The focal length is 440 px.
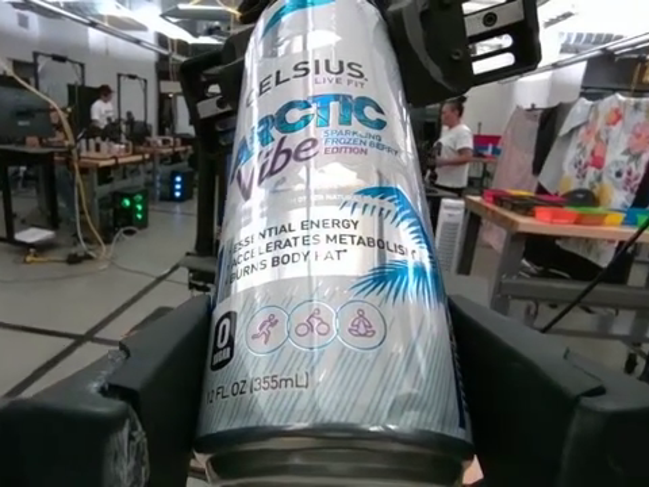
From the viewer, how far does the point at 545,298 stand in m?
2.24

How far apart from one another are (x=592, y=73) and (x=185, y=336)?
5.54 metres

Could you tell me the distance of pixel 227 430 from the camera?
0.244ft

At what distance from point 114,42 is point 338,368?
235.85 inches

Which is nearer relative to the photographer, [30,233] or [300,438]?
[300,438]

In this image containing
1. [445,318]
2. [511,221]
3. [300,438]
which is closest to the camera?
[300,438]

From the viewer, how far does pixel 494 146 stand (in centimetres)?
508.9

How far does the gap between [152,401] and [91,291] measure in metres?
3.54

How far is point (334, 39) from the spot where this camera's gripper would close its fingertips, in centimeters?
7.8

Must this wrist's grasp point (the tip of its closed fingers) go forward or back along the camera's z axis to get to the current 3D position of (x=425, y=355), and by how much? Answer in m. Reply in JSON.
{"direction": "back", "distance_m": 0.028}

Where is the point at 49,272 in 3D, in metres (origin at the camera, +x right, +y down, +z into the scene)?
(-2.275, 0.239, 3.406)

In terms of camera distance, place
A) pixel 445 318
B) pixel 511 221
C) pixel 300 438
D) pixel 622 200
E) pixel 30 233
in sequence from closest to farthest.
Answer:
pixel 300 438 → pixel 445 318 → pixel 511 221 → pixel 622 200 → pixel 30 233

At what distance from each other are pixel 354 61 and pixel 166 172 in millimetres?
5851

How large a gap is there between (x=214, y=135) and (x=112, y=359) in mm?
205

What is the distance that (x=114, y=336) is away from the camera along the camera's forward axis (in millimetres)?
2602

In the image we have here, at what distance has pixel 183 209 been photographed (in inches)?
223.60

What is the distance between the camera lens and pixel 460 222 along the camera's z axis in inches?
120.73

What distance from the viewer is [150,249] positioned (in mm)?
4198

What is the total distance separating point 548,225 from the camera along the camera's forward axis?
204.9cm

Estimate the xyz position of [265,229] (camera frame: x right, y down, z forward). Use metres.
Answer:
(-0.013, -0.003, 0.095)

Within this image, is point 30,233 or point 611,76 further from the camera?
point 611,76

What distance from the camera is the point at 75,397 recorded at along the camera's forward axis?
5.8 centimetres

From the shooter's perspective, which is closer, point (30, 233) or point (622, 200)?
point (622, 200)

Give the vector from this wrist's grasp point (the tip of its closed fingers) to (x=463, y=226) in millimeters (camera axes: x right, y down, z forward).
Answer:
(906, -132, 2877)

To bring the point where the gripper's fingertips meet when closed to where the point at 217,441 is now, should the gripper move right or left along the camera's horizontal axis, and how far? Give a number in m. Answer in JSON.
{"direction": "left", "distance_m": 0.019}

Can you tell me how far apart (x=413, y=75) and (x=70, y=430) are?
16.7cm

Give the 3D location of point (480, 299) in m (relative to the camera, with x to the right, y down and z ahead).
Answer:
(0.437, 0.159, 1.277)
